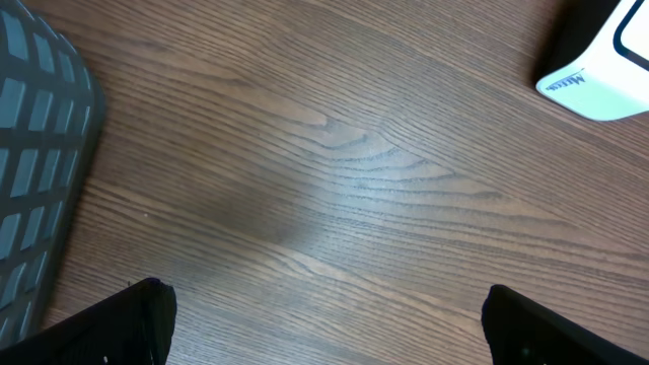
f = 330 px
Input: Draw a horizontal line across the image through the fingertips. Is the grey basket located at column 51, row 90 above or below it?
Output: above
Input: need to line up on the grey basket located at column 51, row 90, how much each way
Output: left: 15.2 centimetres, then up: 3.9 centimetres
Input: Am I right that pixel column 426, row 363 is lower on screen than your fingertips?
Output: yes
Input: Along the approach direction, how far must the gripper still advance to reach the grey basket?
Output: 11.4 centimetres
